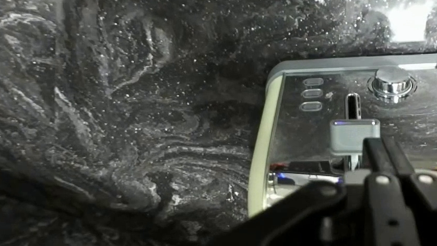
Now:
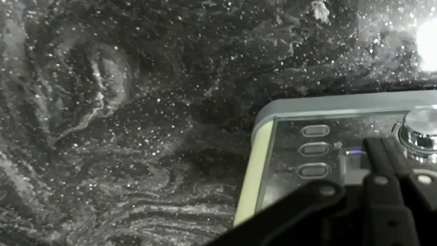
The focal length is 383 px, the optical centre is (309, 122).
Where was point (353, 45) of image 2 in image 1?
[342, 20]
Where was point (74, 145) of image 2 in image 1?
[126, 96]
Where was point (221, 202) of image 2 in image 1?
[237, 144]
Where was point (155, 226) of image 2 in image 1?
[184, 164]
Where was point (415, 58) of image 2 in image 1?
[388, 31]
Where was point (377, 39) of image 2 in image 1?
[359, 16]
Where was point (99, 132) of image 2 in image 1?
[146, 85]
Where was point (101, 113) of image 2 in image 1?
[149, 70]
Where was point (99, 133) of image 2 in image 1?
[146, 86]
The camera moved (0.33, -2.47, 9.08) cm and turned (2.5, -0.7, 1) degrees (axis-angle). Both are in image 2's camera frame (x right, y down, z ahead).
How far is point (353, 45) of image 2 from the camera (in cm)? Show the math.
In image 1: (342, 20)
Lens distortion: small
Corrected for the turn = (342, 20) rotated by (-2.5, 0.7, -1) degrees = (345, 37)
Parallax in x = 345 - 353 = -8 px, too small to triangulate
Estimated depth: about 23.9 cm
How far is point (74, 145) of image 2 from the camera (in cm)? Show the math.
In image 1: (126, 96)
Lens distortion: small
Corrected for the turn = (126, 96) rotated by (-2.5, 0.7, -1) degrees = (132, 116)
Parallax in x = 132 - 74 = 58 px
Pixels from centre = 132 - 309 = -177 px
Depth = (focal length * move right - pixels from centre * move ahead) / parallax = (383 * 0.33 - (-177) * 9.08) / 58 = (126.39 - (-1607.16)) / 58 = 1733.55 / 58 = 29.9 cm
